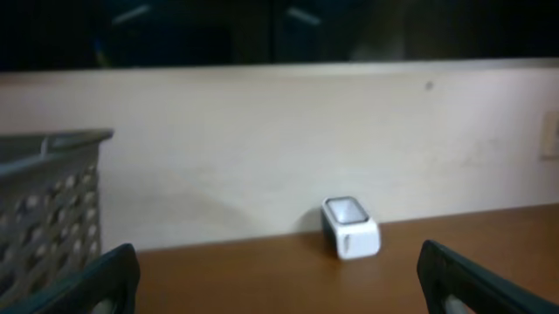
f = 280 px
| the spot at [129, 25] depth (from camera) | 22.1 inches |
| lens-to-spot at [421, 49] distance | 26.5 inches |
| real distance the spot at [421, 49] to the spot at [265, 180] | 19.1 inches |
